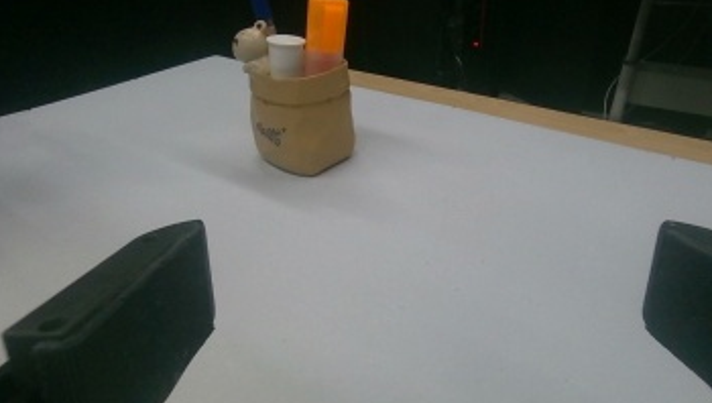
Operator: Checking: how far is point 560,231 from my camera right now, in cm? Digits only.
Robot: 27.0
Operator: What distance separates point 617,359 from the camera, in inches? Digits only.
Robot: 7.5
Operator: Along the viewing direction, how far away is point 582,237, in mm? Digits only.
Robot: 264
